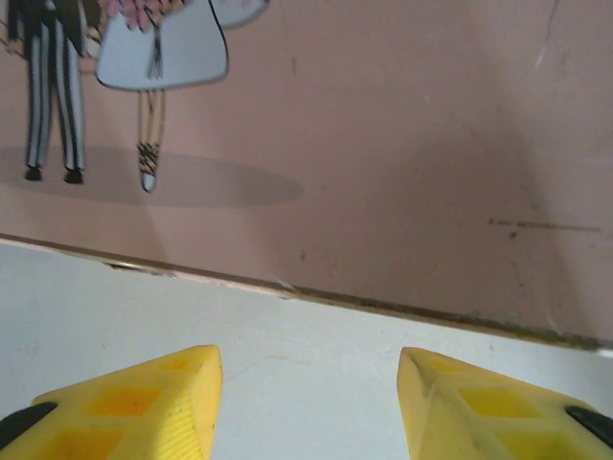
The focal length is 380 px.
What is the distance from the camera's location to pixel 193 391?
0.072 m

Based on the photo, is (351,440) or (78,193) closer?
(78,193)

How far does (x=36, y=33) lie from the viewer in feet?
0.305

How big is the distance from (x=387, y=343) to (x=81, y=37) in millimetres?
143

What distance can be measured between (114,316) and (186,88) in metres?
0.170

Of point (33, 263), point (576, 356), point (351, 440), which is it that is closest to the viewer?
point (576, 356)

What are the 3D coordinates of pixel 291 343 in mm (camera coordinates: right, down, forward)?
(-6, 51, 170)

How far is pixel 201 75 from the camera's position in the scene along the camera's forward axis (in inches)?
3.12

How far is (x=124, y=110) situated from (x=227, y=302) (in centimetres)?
11.3

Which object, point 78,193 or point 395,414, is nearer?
point 78,193

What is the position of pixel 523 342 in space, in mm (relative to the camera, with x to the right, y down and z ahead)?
(80, 41, 137)

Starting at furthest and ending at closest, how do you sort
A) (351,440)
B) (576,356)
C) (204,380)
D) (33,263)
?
(33,263)
(351,440)
(576,356)
(204,380)

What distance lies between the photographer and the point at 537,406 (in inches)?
2.45

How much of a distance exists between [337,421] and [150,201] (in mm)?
131

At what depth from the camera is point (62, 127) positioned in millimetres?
94

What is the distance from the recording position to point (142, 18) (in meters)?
0.082

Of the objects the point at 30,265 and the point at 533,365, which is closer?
the point at 533,365

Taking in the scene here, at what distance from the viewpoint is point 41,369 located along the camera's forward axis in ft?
0.771

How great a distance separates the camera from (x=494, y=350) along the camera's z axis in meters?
0.140

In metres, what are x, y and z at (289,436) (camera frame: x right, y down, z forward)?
(-0.007, 0.097, 0.175)

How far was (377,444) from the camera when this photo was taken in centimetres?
16.0

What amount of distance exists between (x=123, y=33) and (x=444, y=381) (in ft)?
0.329
